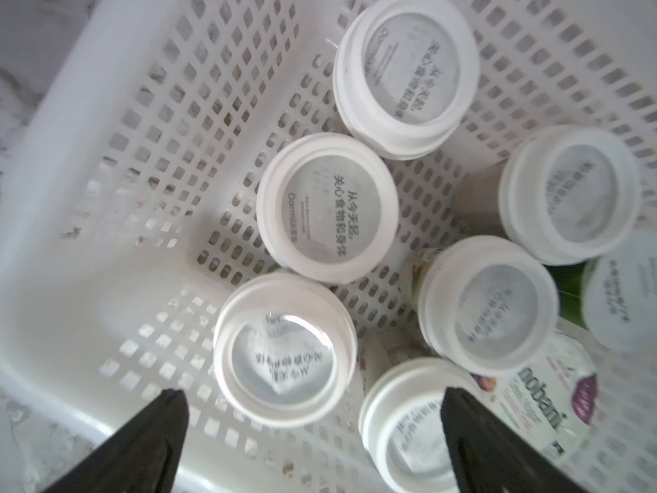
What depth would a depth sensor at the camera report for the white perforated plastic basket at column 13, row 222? 9.2 cm.
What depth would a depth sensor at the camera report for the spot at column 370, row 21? 13.1 cm.
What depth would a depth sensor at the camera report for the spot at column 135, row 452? 6.8 cm.
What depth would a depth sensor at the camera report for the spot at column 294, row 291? 12.6 cm.
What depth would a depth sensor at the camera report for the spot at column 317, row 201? 13.2 cm.
